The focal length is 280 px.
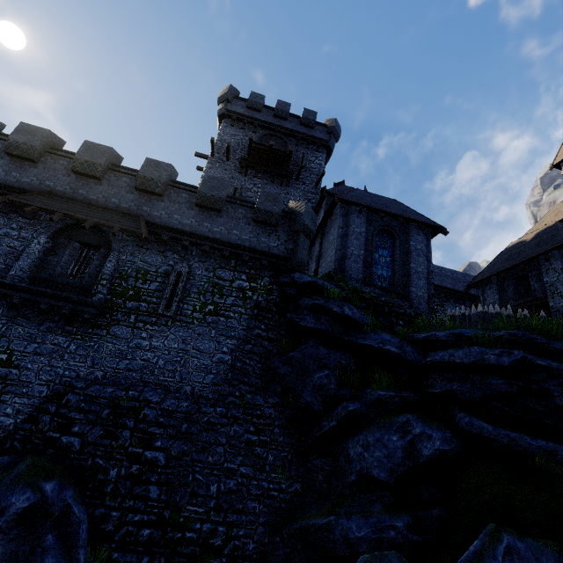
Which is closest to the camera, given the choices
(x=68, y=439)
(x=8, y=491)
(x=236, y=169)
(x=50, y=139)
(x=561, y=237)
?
(x=8, y=491)

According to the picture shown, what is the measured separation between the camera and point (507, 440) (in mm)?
8508

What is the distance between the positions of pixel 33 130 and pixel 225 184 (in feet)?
30.9

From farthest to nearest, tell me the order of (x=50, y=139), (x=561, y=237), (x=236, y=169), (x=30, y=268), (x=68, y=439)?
(x=236, y=169)
(x=561, y=237)
(x=50, y=139)
(x=30, y=268)
(x=68, y=439)

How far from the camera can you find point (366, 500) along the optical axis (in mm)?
8578

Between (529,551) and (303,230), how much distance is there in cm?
1303

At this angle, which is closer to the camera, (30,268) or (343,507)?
(343,507)

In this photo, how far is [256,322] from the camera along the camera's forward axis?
13.1 meters

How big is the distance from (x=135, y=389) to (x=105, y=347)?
218cm

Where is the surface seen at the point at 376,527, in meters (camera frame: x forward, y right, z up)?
(7.88, 2.67, -6.88)

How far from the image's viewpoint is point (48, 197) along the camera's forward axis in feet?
42.2

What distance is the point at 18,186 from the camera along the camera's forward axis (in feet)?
42.7

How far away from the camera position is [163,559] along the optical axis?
8930mm

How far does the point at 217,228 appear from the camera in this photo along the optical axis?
46.9ft

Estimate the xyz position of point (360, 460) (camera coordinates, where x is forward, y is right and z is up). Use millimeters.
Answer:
(9266, 2591, -5892)

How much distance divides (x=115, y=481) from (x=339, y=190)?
20.9 m

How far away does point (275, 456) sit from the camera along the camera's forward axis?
10812 millimetres

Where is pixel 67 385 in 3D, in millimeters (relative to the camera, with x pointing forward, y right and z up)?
(10883, -8281, -4030)

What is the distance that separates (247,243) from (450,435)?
11.3 meters

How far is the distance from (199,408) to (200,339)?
2.79 metres

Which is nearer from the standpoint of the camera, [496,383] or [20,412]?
[496,383]

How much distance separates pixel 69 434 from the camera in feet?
33.1

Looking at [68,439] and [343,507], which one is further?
[68,439]
